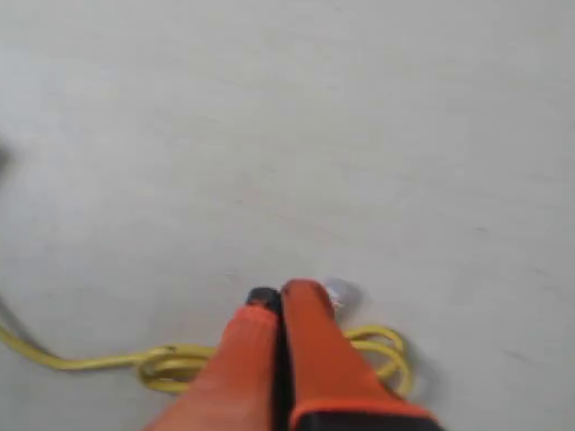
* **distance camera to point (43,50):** 0.302 m
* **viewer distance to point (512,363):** 0.266 m
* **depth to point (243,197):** 0.283 m
